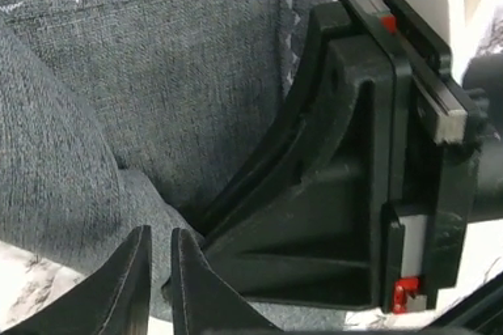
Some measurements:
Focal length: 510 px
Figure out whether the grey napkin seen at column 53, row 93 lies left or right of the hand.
Left.
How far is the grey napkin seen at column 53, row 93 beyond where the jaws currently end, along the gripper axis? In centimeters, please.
Approx. 4.4 cm.
